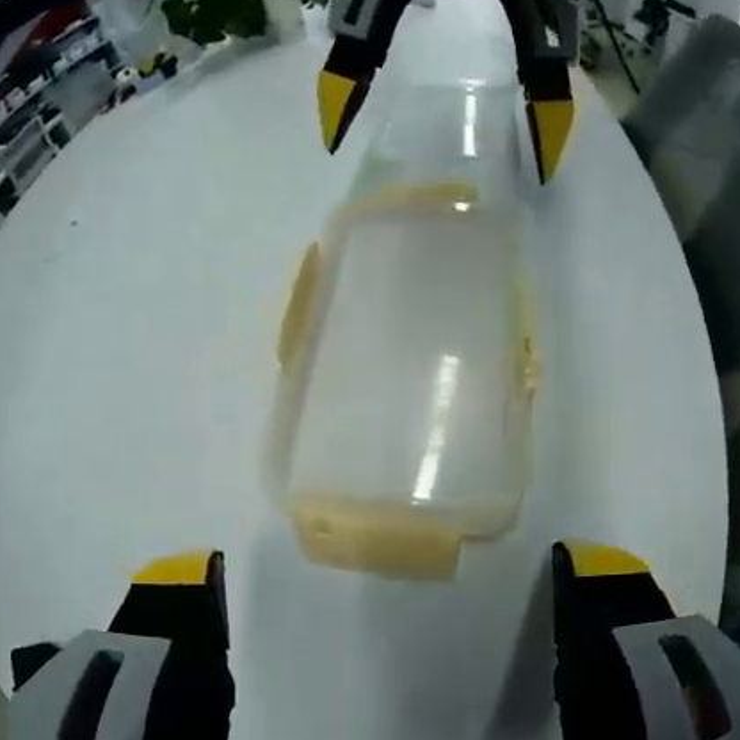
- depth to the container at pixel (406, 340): 7 in
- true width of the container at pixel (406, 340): 5 in
